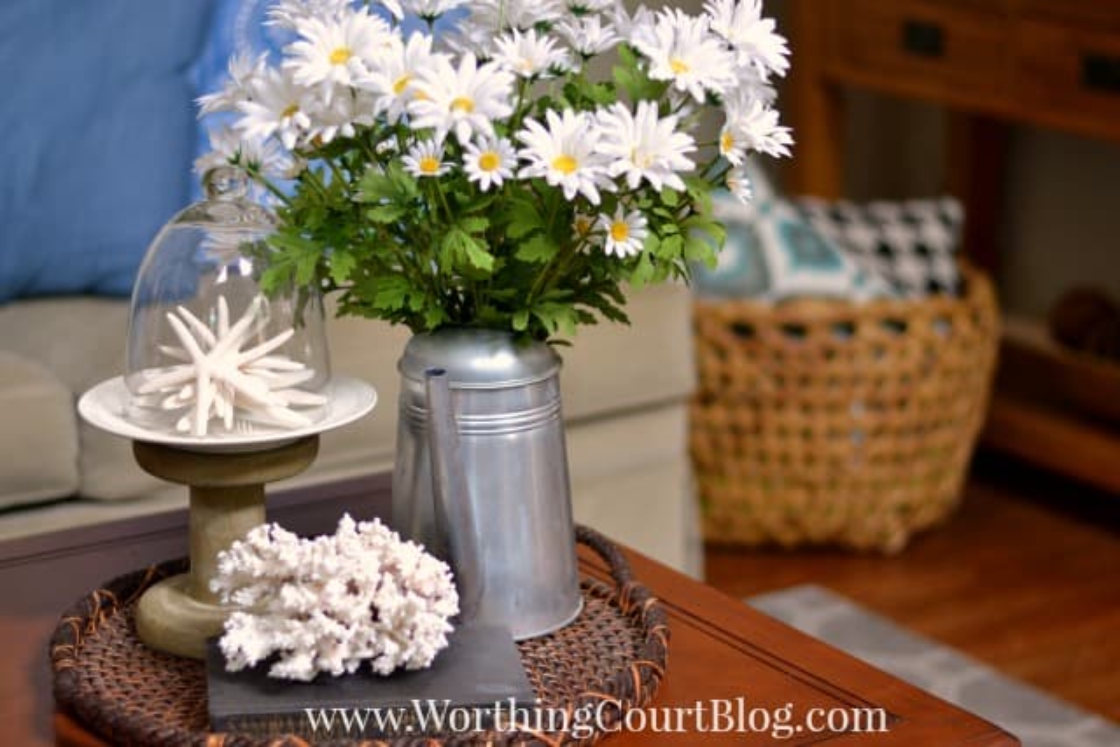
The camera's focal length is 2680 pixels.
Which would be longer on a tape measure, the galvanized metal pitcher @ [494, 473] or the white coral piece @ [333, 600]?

The galvanized metal pitcher.

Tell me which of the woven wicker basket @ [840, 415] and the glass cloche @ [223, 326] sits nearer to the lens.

The glass cloche.

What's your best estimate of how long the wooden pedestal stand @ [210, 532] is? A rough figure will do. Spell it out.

Sixteen centimetres.

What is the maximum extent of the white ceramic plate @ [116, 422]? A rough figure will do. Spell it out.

Twenty-two centimetres.

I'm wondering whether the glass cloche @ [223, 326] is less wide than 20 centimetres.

Yes.

